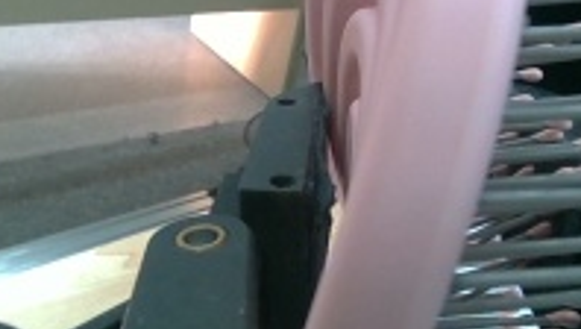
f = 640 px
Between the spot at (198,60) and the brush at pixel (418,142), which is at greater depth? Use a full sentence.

Between the spot at (198,60) and the brush at pixel (418,142), the more distant from the lens is the spot at (198,60).

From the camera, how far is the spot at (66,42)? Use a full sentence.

The distance from the camera to the spot at (66,42) is 2.10 meters.

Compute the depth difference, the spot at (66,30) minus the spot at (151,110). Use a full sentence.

The spot at (66,30) is farther from the camera than the spot at (151,110) by 0.30 meters.

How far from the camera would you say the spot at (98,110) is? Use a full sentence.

Along the camera's viewing axis, the spot at (98,110) is 1.81 meters out.

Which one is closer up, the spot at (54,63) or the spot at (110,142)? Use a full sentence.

Of the spot at (54,63) and the spot at (110,142), the one in front from the camera's view is the spot at (110,142).

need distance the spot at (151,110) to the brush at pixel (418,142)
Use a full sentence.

The direct distance between the spot at (151,110) and the brush at pixel (418,142) works out to 1.86 meters.

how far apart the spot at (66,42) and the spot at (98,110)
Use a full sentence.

In the real scene, the spot at (66,42) and the spot at (98,110) are separated by 0.42 meters, point to point.

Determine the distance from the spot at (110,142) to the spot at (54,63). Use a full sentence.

The straight-line distance between the spot at (110,142) and the spot at (54,63) is 0.44 meters.

